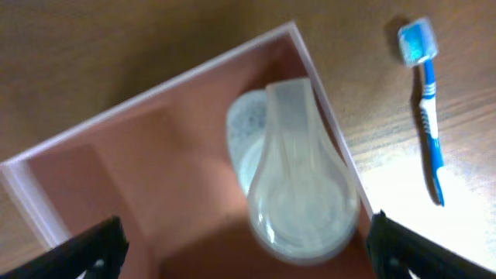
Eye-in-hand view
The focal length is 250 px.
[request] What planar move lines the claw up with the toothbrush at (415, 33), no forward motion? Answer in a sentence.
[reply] Adjust 5.9 inches to the right and 2.4 inches up.
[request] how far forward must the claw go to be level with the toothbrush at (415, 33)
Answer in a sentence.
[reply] The toothbrush at (415, 33) is 6.8 inches ahead.
